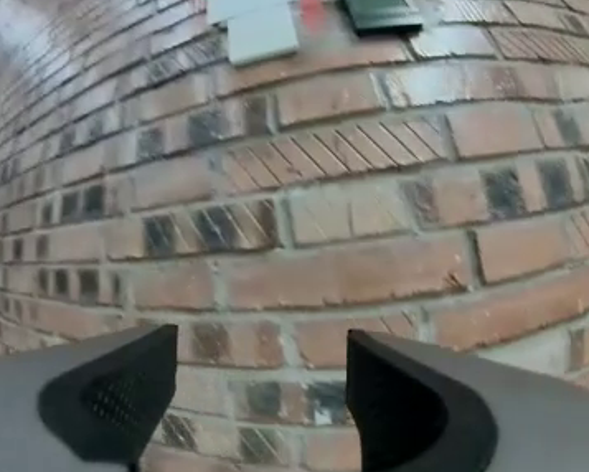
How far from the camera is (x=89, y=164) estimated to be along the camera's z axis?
0.947 feet

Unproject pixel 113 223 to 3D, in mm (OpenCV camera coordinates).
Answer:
(-235, -12, 274)

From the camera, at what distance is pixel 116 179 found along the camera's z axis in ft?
0.913

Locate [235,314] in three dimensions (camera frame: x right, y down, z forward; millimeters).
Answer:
(-58, 80, 244)

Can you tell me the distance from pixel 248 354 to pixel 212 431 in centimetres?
11.2

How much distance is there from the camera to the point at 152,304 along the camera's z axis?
0.258 meters

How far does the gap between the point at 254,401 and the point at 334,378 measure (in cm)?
8.5

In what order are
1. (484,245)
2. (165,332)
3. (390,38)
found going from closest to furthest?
1. (165,332)
2. (484,245)
3. (390,38)

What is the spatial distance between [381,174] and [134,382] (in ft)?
0.790

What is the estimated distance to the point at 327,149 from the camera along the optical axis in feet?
0.796

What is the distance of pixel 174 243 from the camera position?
10.18 inches

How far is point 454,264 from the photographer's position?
0.719 ft

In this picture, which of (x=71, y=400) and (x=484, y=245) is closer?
(x=71, y=400)

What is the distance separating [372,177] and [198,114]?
213 mm

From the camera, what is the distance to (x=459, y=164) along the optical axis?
22.4 cm

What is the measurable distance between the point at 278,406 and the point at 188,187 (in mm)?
253

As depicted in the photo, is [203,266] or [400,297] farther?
[203,266]

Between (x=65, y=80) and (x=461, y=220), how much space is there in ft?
2.299

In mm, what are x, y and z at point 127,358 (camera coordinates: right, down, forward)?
(-46, 36, 58)

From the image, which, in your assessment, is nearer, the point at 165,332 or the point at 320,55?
the point at 165,332

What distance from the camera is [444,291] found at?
21.9 centimetres

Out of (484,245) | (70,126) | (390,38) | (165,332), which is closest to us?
(165,332)

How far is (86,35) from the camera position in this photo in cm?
32.9
